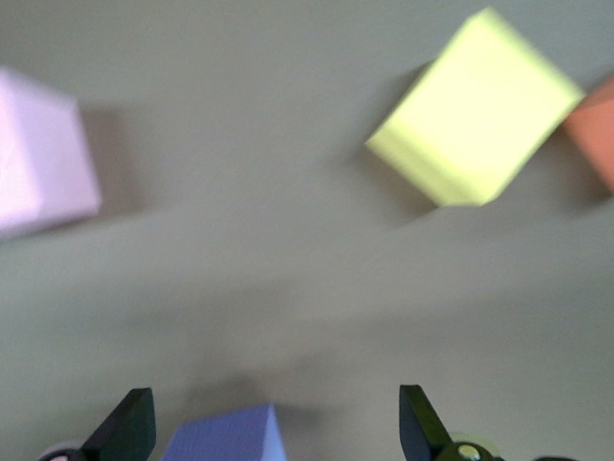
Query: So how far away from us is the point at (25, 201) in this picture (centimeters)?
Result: The camera is 18.9cm from the point at (25, 201).
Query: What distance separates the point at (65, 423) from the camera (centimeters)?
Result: Roughly 25.6cm from the viewpoint.
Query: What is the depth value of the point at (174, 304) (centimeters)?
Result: The depth is 25.1cm.
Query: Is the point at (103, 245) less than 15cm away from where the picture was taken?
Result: no
